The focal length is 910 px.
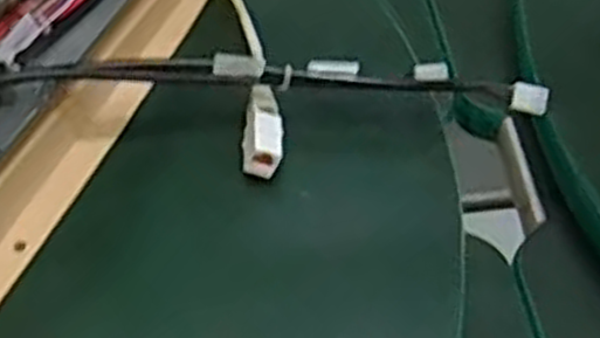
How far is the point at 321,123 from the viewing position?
1.585ft

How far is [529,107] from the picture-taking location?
443 mm

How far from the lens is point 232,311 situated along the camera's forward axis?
424mm

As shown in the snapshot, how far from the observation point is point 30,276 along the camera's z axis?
43.2cm

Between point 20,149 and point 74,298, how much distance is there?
0.076m

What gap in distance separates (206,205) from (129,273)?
52 mm

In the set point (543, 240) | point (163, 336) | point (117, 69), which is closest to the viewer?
point (163, 336)

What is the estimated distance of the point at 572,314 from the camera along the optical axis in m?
0.499

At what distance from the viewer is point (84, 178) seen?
46.9cm

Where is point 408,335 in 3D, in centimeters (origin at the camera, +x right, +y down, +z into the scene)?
(4.9, 7.5, 41.3)

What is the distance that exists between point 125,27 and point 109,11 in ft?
0.043

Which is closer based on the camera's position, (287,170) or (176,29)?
(287,170)

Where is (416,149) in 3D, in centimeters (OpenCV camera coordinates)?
(6.2, -1.1, 47.9)

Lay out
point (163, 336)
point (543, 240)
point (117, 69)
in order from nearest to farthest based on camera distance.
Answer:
point (163, 336) → point (117, 69) → point (543, 240)

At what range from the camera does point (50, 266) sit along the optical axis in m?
0.436

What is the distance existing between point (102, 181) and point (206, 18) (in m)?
0.136

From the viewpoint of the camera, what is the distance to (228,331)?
0.418m

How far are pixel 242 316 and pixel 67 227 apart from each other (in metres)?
0.100

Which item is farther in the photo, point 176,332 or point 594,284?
point 594,284

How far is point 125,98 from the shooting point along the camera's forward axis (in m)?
0.497

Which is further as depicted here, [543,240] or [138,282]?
[543,240]

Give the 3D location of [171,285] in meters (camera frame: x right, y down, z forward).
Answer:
(-0.061, 0.055, 0.431)

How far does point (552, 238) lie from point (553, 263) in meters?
0.014
